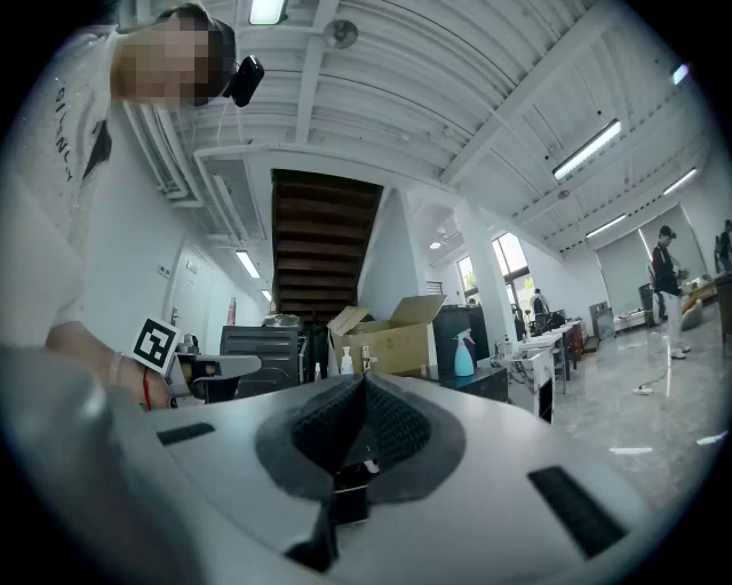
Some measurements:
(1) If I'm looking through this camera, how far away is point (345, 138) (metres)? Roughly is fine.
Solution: 1.4
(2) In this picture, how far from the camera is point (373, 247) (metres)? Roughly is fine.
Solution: 2.5
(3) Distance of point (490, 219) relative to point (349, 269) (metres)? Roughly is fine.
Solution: 2.3
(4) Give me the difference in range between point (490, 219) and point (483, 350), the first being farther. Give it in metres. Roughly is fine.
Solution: 0.5
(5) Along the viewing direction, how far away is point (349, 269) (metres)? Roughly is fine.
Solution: 2.5
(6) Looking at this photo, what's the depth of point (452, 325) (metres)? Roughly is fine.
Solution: 1.5
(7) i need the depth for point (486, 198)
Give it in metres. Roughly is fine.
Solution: 2.1
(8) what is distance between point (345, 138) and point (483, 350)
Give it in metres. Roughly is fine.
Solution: 2.6
